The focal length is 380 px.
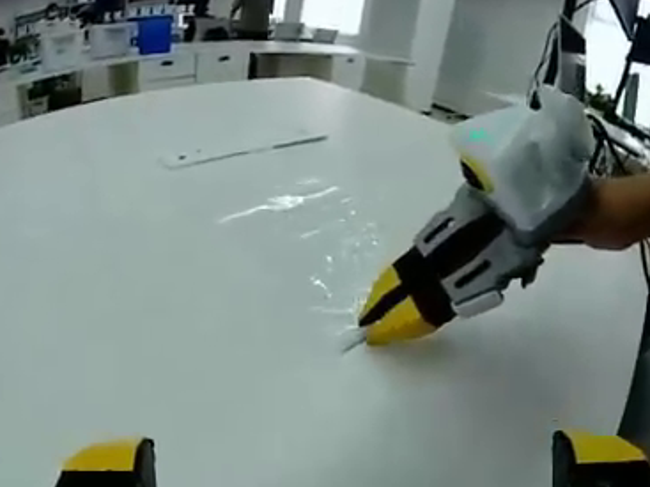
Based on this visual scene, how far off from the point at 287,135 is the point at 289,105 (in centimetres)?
26.2

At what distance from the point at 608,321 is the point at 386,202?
0.310 m

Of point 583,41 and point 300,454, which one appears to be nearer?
point 300,454

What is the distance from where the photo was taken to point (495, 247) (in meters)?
0.225

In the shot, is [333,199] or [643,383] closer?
[643,383]

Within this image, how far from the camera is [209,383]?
22.5 cm

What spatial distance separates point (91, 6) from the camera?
12.817 feet

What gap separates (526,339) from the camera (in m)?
0.291

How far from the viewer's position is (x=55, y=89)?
309.1 centimetres

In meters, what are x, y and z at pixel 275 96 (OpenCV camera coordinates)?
(-0.138, -0.400, 0.962)

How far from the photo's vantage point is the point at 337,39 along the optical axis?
5087 millimetres

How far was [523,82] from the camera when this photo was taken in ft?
12.986

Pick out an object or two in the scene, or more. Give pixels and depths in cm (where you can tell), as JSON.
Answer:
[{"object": "thin clear strip", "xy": [241, 153]}, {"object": "round white table", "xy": [38, 301], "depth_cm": 25.6}, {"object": "clear resealable bag", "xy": [300, 216]}]

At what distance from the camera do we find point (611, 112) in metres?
1.358

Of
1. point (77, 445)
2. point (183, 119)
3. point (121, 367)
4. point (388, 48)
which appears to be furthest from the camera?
point (388, 48)

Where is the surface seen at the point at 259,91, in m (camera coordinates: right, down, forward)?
(-0.191, -0.438, 1.006)

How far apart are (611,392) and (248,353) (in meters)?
0.310

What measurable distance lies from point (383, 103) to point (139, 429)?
3.477 feet
